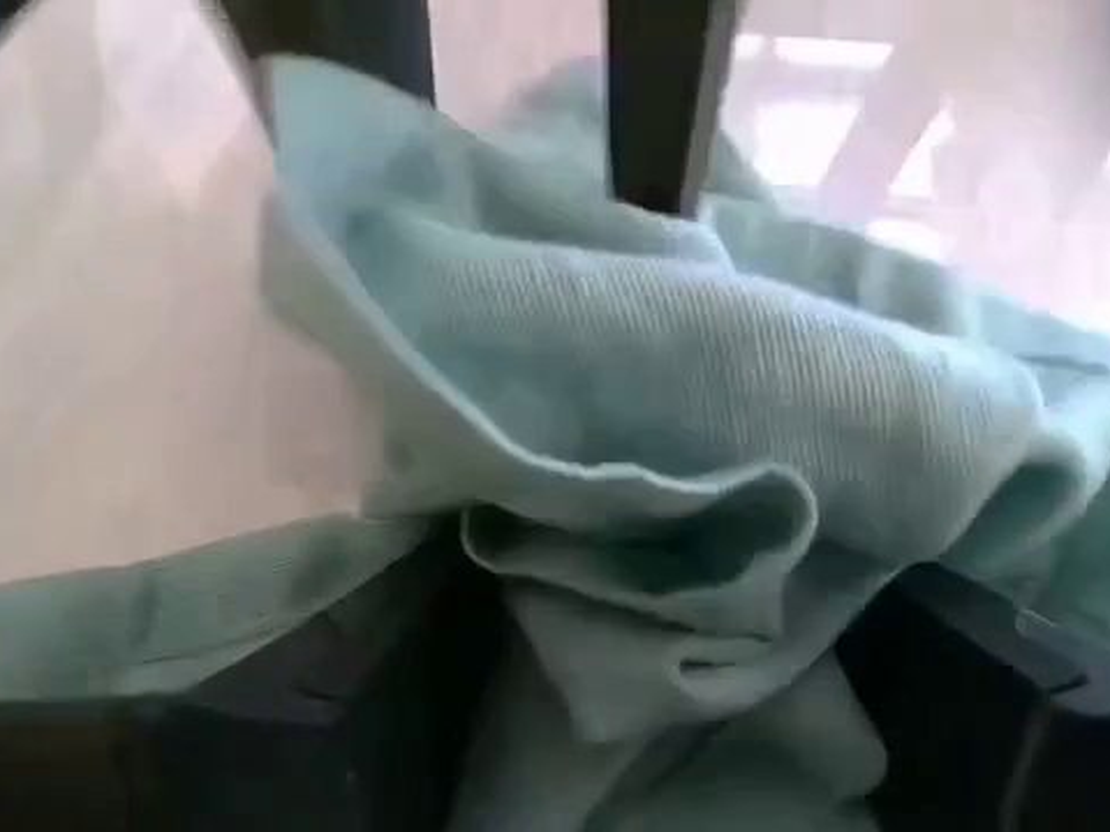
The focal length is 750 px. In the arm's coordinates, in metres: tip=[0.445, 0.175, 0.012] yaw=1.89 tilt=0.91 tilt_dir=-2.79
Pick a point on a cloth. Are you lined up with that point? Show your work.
Cloth: at (720, 414)
Spot straight below the gripper: (653, 544)
Error right in the image ≈ 0.004 m
Error up in the image ≈ -0.003 m
Image right, in the arm's axes = (cos(yaw), sin(yaw)) = (cos(1.89), sin(1.89)) = (-0.314, 0.949)
Image up, in the arm's axes = (-sin(yaw), cos(yaw)) = (-0.949, -0.314)
Move = error right × image right + error up × image up = 0.004 × (-0.314, 0.949) + (-0.003) × (-0.949, -0.314) = (0.002, 0.005) m
New position = tip + move = (0.445, 0.175) + (0.002, 0.005) = (0.447, 0.180) m
Distance to move = √(0.002² + 0.005²) = 0.005 m
Lined up (within 0.02 m)? 0.005 < 0.02, so yes
